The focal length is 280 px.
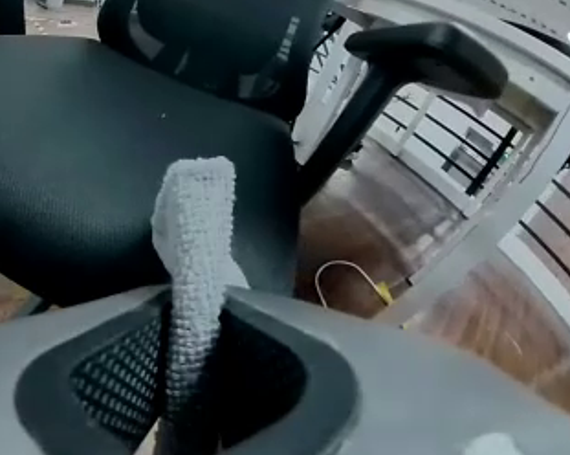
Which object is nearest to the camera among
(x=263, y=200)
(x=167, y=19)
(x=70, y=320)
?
(x=70, y=320)

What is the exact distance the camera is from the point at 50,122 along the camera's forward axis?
16.6 cm

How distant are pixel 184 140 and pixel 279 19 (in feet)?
1.162

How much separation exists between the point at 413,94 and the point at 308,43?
2030mm

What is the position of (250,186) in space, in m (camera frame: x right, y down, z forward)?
(-0.030, -0.036, 0.245)

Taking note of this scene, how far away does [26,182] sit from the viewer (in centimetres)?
12.6

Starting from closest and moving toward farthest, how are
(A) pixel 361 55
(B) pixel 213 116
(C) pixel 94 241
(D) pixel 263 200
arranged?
(C) pixel 94 241, (D) pixel 263 200, (A) pixel 361 55, (B) pixel 213 116

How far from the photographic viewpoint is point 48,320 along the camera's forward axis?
0.058m

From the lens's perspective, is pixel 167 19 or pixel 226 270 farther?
pixel 167 19

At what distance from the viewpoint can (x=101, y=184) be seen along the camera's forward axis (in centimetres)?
16.0

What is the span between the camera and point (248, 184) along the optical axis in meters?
0.245

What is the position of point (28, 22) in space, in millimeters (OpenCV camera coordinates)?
(-1972, -1550, 1148)

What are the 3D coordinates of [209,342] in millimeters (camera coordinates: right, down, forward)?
(-22, 38, 88)

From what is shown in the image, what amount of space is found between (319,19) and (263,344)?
541 mm

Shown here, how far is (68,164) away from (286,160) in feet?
0.780

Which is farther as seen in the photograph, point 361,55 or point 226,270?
point 361,55

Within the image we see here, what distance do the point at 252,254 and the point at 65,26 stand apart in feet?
8.626

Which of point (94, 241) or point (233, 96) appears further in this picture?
point (233, 96)

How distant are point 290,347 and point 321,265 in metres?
0.916

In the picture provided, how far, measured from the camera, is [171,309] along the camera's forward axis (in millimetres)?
92

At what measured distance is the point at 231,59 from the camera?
0.457 m

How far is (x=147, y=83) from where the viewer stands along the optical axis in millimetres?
342

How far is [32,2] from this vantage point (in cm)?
143.5
